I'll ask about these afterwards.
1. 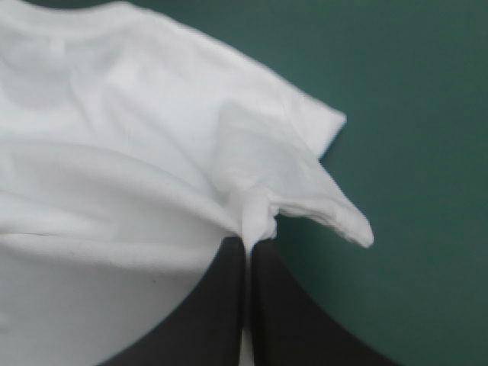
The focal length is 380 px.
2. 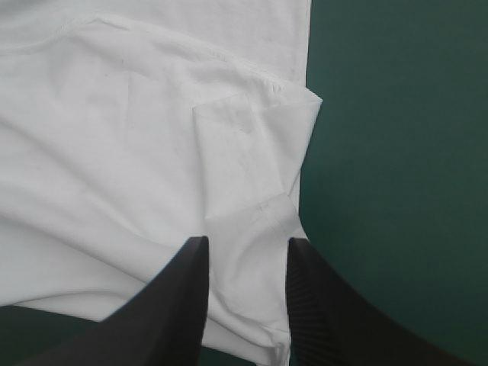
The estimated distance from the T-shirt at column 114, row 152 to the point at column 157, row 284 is 25.2 cm.
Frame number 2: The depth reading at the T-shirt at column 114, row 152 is 32.1 cm.
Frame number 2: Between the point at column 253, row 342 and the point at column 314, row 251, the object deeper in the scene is the point at column 253, row 342.
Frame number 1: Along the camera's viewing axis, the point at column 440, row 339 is 29.6 cm out.
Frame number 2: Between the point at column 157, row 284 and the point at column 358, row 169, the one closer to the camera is the point at column 157, row 284.
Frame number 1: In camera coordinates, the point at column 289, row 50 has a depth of 34.9 cm.
